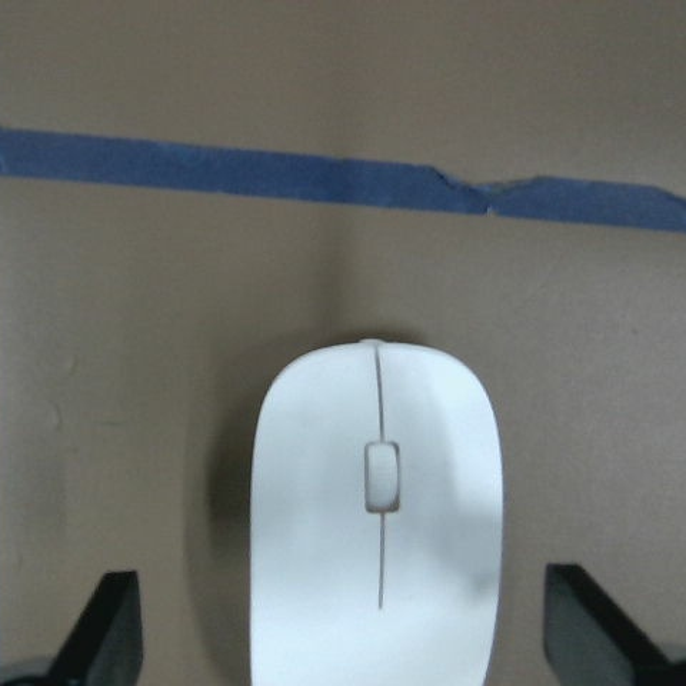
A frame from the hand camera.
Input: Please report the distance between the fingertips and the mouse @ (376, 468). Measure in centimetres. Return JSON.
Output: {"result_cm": 3.5}
